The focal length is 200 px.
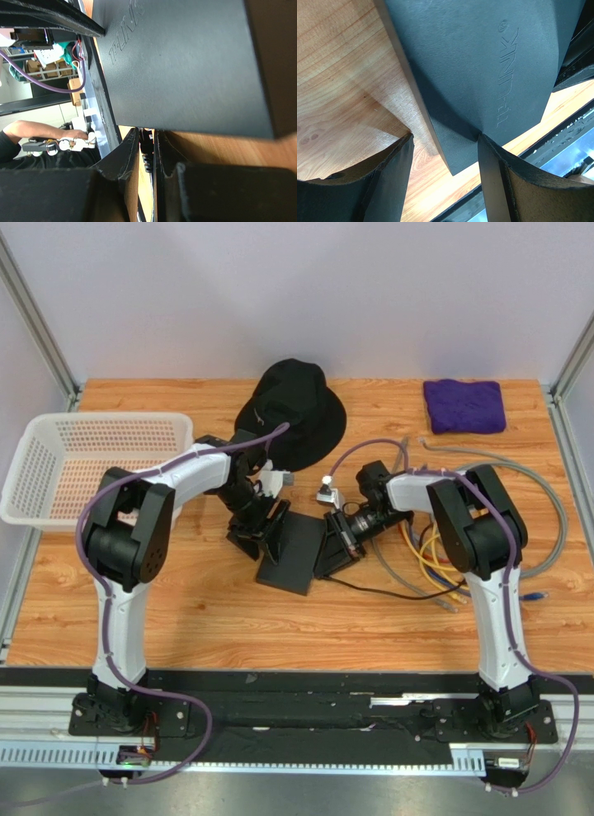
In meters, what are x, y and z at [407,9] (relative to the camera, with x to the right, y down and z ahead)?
(-0.013, -0.035, 0.070)

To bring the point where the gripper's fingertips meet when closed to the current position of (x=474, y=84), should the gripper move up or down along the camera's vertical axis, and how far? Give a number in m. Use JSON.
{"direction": "up", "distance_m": 0.035}

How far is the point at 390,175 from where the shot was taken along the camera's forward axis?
0.091m

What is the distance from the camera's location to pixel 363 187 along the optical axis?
0.062 m

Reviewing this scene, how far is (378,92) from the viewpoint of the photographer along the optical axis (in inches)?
4.34

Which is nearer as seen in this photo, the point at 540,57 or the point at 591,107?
the point at 540,57

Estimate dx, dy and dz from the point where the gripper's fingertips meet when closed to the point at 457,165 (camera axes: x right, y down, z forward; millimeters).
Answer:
(11, 24, 14)

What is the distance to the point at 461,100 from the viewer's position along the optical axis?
11.2 cm

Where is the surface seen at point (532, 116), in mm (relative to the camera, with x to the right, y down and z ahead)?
(73, 5, 170)

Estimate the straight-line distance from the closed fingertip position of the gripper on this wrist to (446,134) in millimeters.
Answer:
21

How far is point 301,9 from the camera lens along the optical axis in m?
0.071

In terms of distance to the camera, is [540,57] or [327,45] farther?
[540,57]

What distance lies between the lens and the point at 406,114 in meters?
0.132

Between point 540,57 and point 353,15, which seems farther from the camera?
point 540,57

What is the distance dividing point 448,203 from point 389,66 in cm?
26.8

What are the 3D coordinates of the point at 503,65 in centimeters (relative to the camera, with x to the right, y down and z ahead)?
(3.2, -2.4, 10.8)

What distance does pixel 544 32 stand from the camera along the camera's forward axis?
0.347 feet

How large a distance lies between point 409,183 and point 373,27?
15.8 cm

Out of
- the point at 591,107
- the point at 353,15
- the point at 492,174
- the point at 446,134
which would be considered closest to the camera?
the point at 353,15

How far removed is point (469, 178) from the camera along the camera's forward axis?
279 millimetres

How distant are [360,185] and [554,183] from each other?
6.0 centimetres

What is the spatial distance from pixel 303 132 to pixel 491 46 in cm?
10.5

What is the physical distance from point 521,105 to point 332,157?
133mm

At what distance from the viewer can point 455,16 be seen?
78 millimetres

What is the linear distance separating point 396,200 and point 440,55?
7.5 cm

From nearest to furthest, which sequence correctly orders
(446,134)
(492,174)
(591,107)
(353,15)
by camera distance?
(353,15), (492,174), (446,134), (591,107)

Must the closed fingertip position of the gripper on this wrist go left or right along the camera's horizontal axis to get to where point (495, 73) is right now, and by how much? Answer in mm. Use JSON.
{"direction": "right", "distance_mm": 29}
